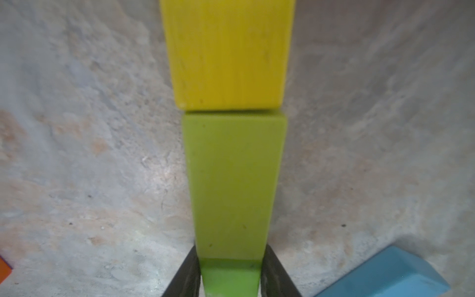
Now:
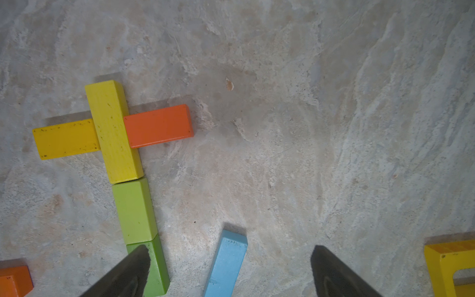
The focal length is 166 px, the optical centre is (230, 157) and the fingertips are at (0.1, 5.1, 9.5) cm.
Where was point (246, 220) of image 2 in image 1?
[447, 238]
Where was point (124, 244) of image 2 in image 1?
[184, 239]
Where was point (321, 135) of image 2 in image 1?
out of view
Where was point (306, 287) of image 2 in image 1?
out of view
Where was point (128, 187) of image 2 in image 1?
[242, 126]
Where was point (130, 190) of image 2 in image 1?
[247, 134]
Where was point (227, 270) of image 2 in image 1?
out of view
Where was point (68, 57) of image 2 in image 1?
out of view
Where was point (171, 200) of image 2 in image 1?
[314, 177]
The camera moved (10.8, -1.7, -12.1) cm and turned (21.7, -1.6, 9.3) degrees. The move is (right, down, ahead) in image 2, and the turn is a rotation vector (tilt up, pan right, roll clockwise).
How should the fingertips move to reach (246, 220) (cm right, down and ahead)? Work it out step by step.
Match in image 1: (447, 238)
Lens distortion: small
Corrected for the turn = (447, 238) rotated by (-21.7, 1.6, -9.3) degrees = (544, 289)
Disparity in x = 544 - 246 = 298 px
Pixels from centre = 544 - 230 = 314 px
Depth = (focal length * move right - pixels from centre * move ahead) / disparity = (166 * 10.8 - 314 * (-12.1)) / 298 = (1792.8 - (-3799.4)) / 298 = 5592.2 / 298 = 18.8 cm
Right of the camera ≈ 1.8 cm
Down from the camera ≈ 6.7 cm
From the fingertips = (right, down, depth) - fingertips = (1.8, 6.7, 18.8) - (0.1, 5.1, 9.5) = (1.7, 1.6, 9.3) cm
Would closing now pinch that exact spot? no
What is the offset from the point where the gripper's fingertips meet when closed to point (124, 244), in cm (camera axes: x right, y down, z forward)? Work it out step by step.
Match in image 1: (184, 239)
Lens distortion: small
Corrected for the turn = (184, 239) rotated by (-21.7, 1.6, -9.3) degrees = (199, 349)
Disparity in y = 349 - 244 = 105 px
Pixels from centre = 349 - 157 = 192 px
Depth = (focal length * move down - pixels from centre * move ahead) / disparity = (166 * (-1.7) - 192 * (-12.1)) / 105 = (-282.2 - (-2323.2)) / 105 = 2041 / 105 = 19.4 cm
Right of the camera ≈ -12.3 cm
Down from the camera ≈ 9.5 cm
From the fingertips = (right, down, depth) - fingertips = (-12.3, 9.5, 19.4) - (0.1, 5.1, 9.5) = (-12.4, 4.4, 9.9) cm
Would closing now pinch that exact spot? no
